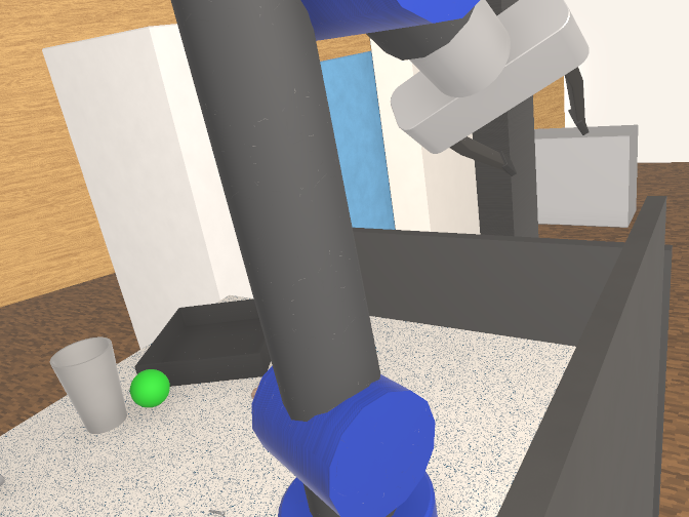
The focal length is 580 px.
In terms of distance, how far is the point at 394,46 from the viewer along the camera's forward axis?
15.48 inches

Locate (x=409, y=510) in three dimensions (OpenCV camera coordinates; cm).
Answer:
(5.7, 21.9, 50.1)

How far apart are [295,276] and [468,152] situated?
24.7 centimetres

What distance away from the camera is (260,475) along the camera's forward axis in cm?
62.7

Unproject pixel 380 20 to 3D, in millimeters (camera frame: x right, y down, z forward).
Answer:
(21, -139, 337)

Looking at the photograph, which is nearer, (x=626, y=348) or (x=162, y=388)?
(x=626, y=348)

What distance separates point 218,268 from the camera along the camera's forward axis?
1839 millimetres

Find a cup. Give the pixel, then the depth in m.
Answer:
[91,383], 0.721 m

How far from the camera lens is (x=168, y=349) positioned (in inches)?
36.57

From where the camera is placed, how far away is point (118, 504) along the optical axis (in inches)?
24.59

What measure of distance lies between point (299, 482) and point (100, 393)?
0.316m

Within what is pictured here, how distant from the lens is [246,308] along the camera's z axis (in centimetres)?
98.2

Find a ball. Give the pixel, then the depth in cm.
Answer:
[150, 388], 76.4 cm

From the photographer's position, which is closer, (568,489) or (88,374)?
(568,489)

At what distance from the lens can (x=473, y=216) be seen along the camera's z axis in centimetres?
222.9

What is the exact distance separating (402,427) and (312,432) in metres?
0.072

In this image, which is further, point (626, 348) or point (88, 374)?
point (88, 374)

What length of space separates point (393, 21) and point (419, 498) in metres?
0.395

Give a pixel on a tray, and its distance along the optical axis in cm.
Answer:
(209,340), 94.1 cm

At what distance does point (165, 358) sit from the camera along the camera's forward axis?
0.907 meters
